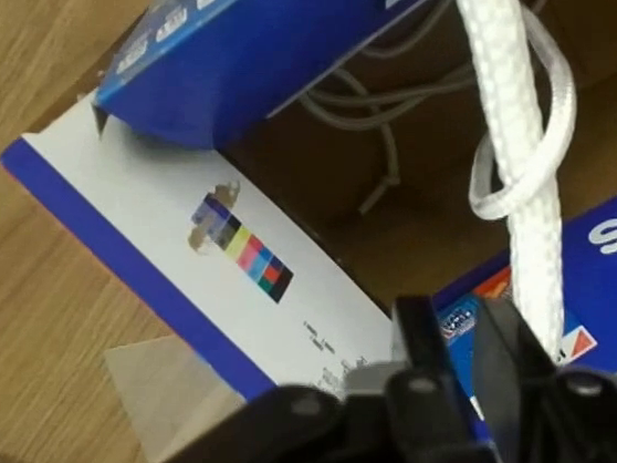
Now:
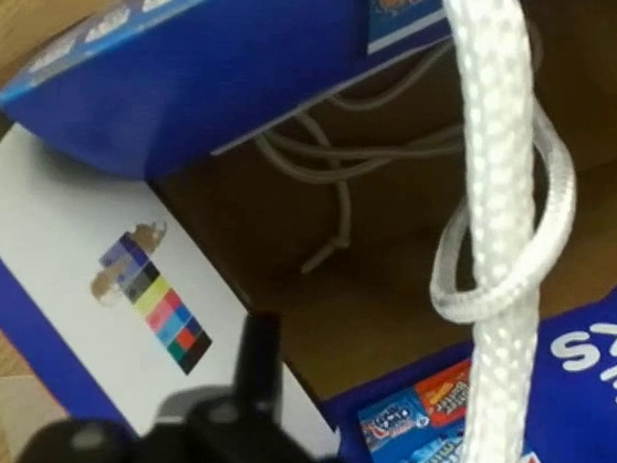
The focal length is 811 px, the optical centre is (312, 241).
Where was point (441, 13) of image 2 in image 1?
out of view
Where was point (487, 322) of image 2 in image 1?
[517, 214]
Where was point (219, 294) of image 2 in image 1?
[293, 234]
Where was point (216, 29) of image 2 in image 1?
[259, 13]
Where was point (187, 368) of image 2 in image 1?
[276, 297]
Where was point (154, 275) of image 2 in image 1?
[236, 225]
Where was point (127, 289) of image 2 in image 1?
[217, 239]
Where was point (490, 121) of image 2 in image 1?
[491, 49]
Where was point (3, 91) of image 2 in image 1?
[99, 92]
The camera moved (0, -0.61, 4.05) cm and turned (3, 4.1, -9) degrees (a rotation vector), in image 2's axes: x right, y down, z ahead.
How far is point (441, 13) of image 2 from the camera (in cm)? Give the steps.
Same point in image 1: out of view, so can't triangulate
Depth ≈ 21.6 cm
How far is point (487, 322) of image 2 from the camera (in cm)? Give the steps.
Same point in image 1: (517, 214)
Lens distortion: small
With the camera's turn undone = (517, 214) rotated by (-3, -4.1, 9) degrees = (455, 284)
Parallax in y = 284 - 322 = -38 px
Pixels from centre = 284 - 241 = 43 px
Depth = (focal length × move down - pixels from centre × move ahead) / parallax = (811 × (-0.61) - 43 × 4.05) / (-38) = (-494.71 - 174.15) / (-38) = -668.86 / (-38) = 17.6 cm
